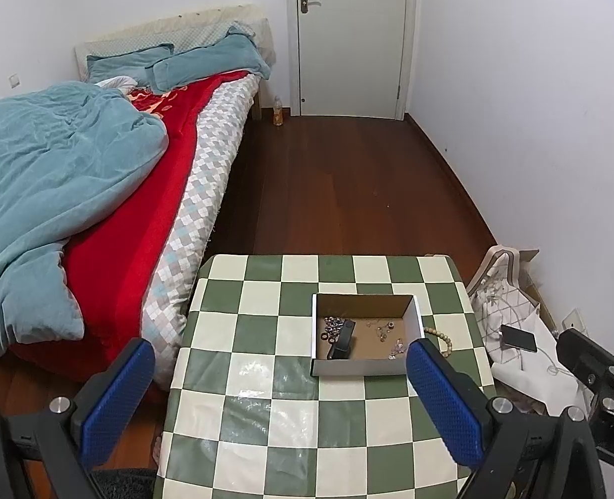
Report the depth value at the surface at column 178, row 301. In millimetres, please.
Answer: 585 mm
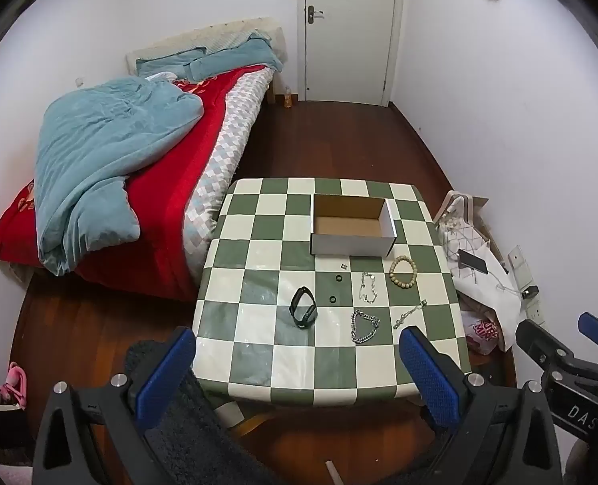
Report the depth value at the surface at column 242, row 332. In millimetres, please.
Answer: 437 mm
